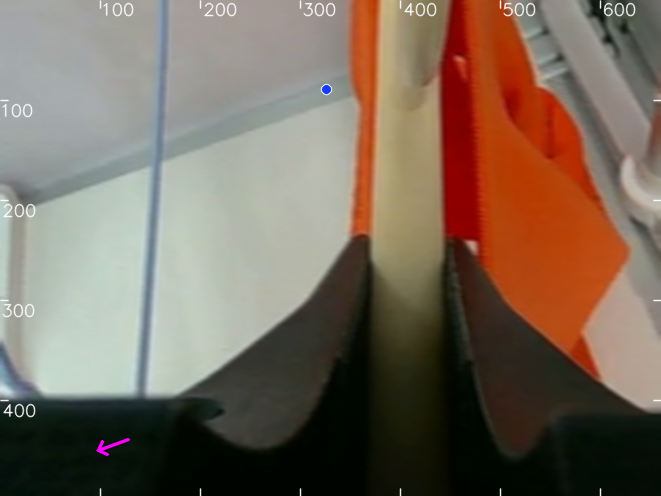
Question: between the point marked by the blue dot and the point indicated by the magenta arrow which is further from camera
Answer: The point marked by the blue dot

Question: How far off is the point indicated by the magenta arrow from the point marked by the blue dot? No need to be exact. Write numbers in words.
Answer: Sixty-seven centimetres

